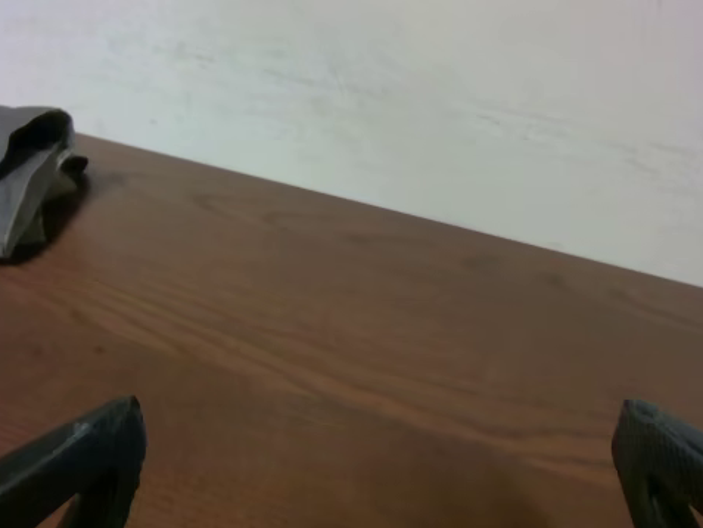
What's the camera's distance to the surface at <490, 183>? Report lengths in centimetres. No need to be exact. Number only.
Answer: 58
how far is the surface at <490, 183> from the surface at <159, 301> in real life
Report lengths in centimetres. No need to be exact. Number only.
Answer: 40
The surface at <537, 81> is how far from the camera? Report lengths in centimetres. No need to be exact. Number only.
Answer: 52
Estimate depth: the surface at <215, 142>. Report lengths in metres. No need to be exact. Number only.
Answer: 0.66
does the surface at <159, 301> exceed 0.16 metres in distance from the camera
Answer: yes
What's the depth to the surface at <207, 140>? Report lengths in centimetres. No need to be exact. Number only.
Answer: 67
